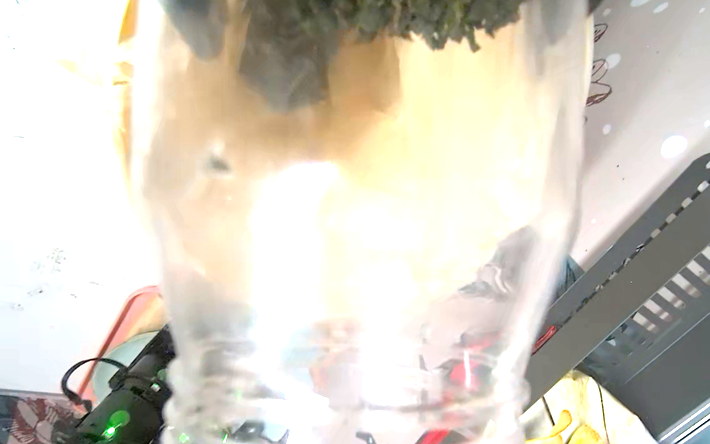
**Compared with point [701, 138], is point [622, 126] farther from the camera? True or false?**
True

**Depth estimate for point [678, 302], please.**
The estimated depth of point [678, 302] from the camera is 33.8 cm.

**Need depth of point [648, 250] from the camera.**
The estimated depth of point [648, 250] from the camera is 28.9 cm.

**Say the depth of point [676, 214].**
In this image, the depth of point [676, 214] is roughly 29.4 cm.

